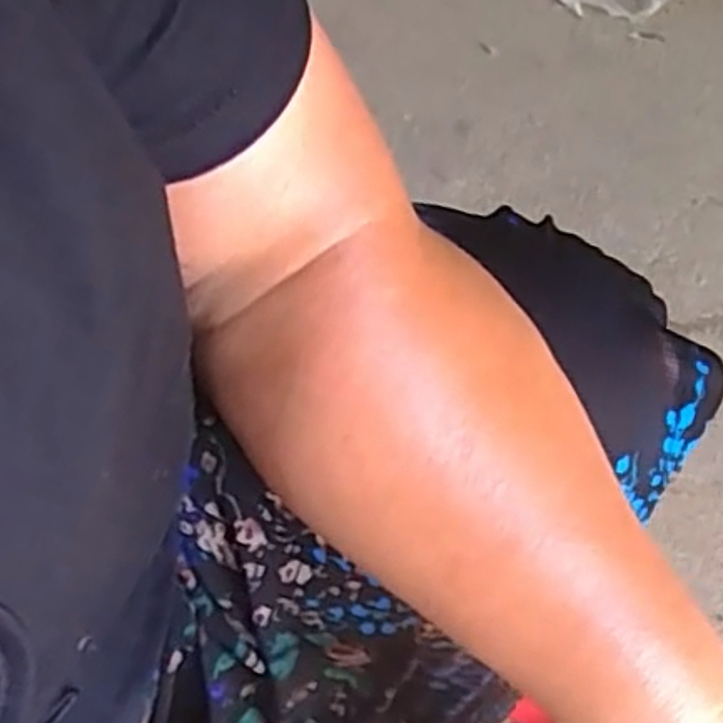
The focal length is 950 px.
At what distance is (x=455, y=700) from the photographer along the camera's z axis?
44.5 centimetres

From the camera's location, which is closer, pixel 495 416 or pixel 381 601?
pixel 495 416

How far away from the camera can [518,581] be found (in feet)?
0.889

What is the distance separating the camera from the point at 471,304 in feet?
0.940

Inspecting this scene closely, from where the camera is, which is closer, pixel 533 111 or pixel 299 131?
pixel 299 131

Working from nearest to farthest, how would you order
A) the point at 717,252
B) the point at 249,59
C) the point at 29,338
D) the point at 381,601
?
the point at 29,338 → the point at 249,59 → the point at 381,601 → the point at 717,252

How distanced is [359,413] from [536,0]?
833 mm

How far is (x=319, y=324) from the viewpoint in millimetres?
267

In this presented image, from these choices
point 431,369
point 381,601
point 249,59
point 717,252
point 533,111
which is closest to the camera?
point 249,59

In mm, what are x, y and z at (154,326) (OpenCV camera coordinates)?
(-47, -9, 239)

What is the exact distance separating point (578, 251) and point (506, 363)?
0.362ft

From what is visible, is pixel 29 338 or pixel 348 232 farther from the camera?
pixel 348 232

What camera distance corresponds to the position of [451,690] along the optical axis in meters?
0.435

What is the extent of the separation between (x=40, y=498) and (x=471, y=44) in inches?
33.04

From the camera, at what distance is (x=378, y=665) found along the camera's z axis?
1.355 feet

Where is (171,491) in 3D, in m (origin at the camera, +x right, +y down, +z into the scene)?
(-0.048, 0.035, 0.269)

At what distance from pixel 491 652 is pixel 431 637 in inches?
3.82

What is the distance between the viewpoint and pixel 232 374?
0.292m

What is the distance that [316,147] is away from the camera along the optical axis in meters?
0.266

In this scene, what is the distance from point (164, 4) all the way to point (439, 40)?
2.639 ft

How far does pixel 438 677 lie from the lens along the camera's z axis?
0.428 m

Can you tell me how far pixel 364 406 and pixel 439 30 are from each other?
31.48 inches

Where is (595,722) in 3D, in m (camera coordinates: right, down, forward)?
(0.069, 0.106, 0.271)
